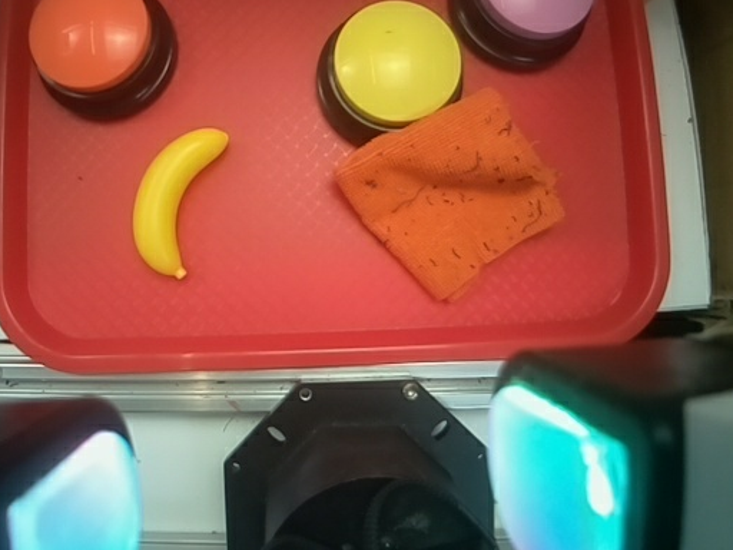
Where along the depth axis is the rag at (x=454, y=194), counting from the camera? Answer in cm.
32.5 cm
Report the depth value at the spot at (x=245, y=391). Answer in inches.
12.9 in
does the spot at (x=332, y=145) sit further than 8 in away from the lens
Yes
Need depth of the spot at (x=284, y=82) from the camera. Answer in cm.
32.5 cm
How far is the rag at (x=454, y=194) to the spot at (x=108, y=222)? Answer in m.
0.241 m
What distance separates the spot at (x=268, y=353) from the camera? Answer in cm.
30.6 cm
